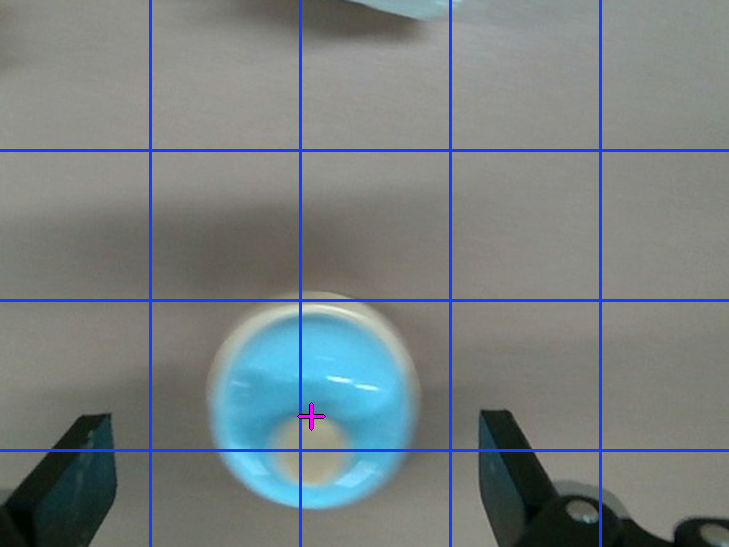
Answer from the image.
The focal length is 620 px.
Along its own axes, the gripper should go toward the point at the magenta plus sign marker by 0.4 centimeters right and 0.1 centimeters up.
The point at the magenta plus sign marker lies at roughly 16.6 centimeters from the camera.
